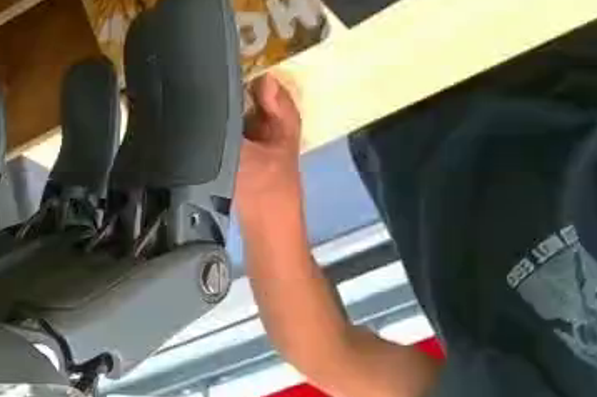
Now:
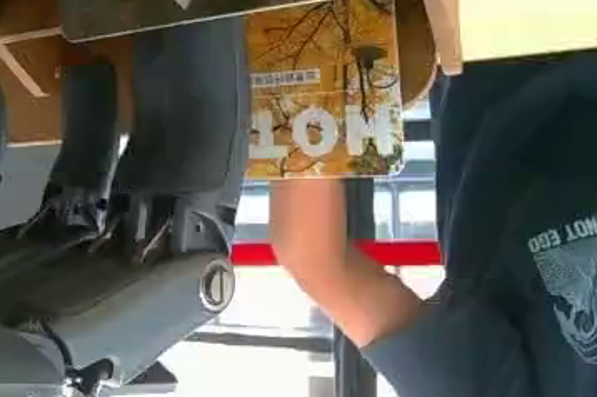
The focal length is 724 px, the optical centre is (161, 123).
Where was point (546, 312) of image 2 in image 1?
[551, 338]
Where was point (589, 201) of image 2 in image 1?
[542, 222]
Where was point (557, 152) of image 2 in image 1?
[497, 189]
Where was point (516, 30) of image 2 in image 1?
[412, 70]
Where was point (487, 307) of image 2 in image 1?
[498, 352]
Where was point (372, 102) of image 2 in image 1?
out of view
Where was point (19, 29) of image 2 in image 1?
out of view
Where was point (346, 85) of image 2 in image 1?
out of view
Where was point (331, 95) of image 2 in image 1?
out of view
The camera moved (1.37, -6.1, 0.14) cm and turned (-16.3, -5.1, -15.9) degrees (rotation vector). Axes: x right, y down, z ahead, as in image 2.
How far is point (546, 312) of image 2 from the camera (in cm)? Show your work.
In image 1: (551, 338)
Lens distortion: small
Corrected for the turn = (551, 338) rotated by (16.3, 5.1, 15.9) degrees = (564, 238)
Parallax in y = 238 − 312 = -74 px
Pixels from centre = 238 − 123 = 115 px
Depth = (focal length × move down − pixels from centre × move ahead) / parallax = (724 × (-6.1) − 115 × 0.14) / (-74) = (-4416.4 − 16.1) / (-74) = -4432.5 / (-74) = 59.9 cm
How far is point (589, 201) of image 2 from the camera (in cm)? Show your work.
In image 1: (542, 222)
Lens distortion: small
Corrected for the turn = (542, 222) rotated by (16.3, 5.1, 15.9) degrees = (604, 131)
Parallax in y = 131 − 201 = -70 px
Pixels from centre = 131 − 123 = 8 px
Depth = (focal length × move down − pixels from centre × move ahead) / parallax = (724 × (-6.1) − 8 × 0.14) / (-70) = (-4416.4 − 1.12) / (-70) = -4417.52 / (-70) = 63.1 cm
